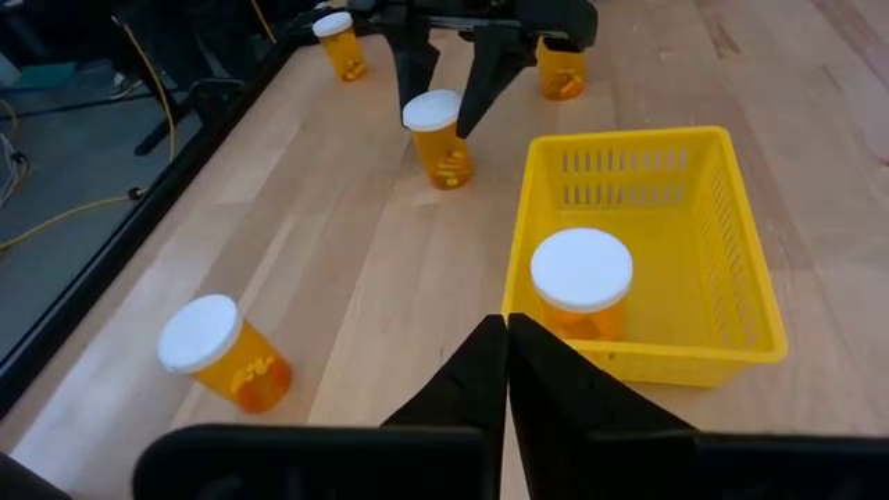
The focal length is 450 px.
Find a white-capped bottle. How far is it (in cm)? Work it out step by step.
Pixel: (436, 136)
Endpoints: (428, 92), (444, 188)
Size in the image = sqrt((444 - 428)**2 + (188 - 92)**2) = 97 px
Actual size ~ 7.3 cm
Distance = focal length * actual size / size in the image = 450 * 7.3 / 97 = 33.9 cm
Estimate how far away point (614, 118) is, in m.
0.374
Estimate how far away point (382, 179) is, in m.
0.389
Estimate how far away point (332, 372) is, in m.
0.272
